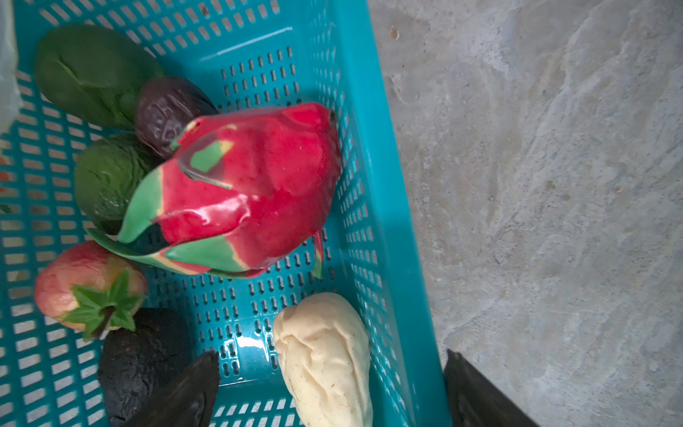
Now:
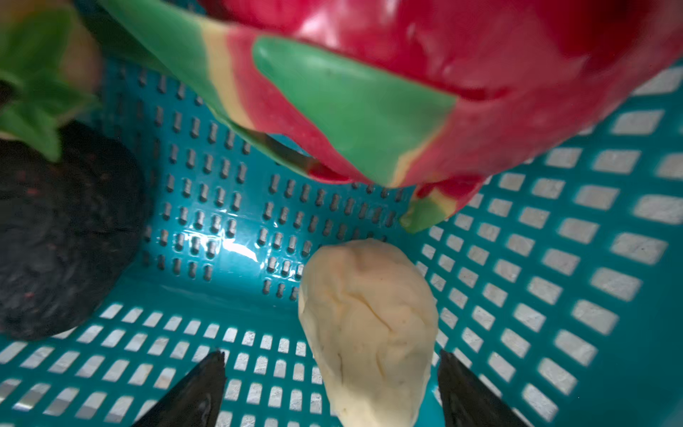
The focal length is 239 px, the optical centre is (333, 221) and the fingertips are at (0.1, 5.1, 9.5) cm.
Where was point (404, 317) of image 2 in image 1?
[315, 335]
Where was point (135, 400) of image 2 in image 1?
out of view
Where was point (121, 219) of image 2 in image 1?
[171, 349]
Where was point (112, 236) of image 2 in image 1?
[168, 360]
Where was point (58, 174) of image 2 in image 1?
[136, 336]
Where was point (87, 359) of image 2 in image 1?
out of view
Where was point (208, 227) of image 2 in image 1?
[226, 335]
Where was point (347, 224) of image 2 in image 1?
[306, 291]
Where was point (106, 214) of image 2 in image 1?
[162, 348]
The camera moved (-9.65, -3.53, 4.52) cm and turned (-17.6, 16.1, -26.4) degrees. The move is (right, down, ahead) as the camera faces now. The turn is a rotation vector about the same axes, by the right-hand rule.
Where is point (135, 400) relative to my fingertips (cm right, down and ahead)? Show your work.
In image 1: out of view, so can't triangulate
Estimated depth ~ 10.6 cm
Right of the camera ~ -8.8 cm
Down from the camera ~ 7.4 cm
Offset = (right, down, depth) - fingertips = (-8.8, 7.4, 10.6) - (0.1, 5.1, 9.5) = (-8.9, 2.3, 1.1) cm
Between the fingers? no
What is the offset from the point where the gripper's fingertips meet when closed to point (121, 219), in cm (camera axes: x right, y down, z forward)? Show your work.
In image 1: (171, 349)
Lens distortion: small
Corrected for the turn = (171, 349) rotated by (17.6, -16.1, 26.4) degrees = (30, 174)
Shift in x = 30 - 121 = -91 px
Pixels from centre = 30 - 333 = -303 px
Depth = (focal length * move right - pixels from centre * move ahead) / shift = (239 * (-9.65) - (-303) * 4.52) / (-91) = (-2306.35 - (-1369.56)) / (-91) = -936.79 / (-91) = 10.3 cm
Right of the camera = (x - centre x) * depth / focal length = (121 - 333) * 10.3 / 239 = -9.1 cm
Down from the camera = (y - centre y) * depth / focal length = (219 - 221) * 10.3 / 239 = -0.1 cm
Offset = (right, down, depth) - fingertips = (-9.1, -0.1, 10.3) - (0.1, 5.1, 9.5) = (-9.2, -5.2, 0.8) cm
Between the fingers? no
